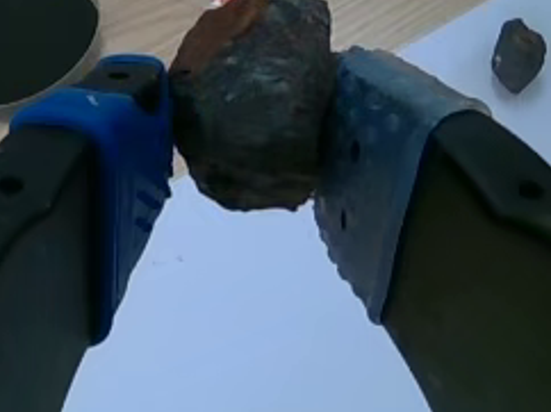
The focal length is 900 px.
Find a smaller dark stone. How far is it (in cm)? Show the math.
Pixel: (522, 46)
Edges: (497, 79), (534, 32)
Span in pixels = sqrt((534 - 497)^2 + (79 - 32)^2) = 60 px
Real span: about 2.2 cm
Distance from the camera = focal length * real span / span in pixels = 900 * 2.2 / 60 = 33.0 cm
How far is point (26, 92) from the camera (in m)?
0.383
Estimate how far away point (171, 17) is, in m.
0.403
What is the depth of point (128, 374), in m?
0.309
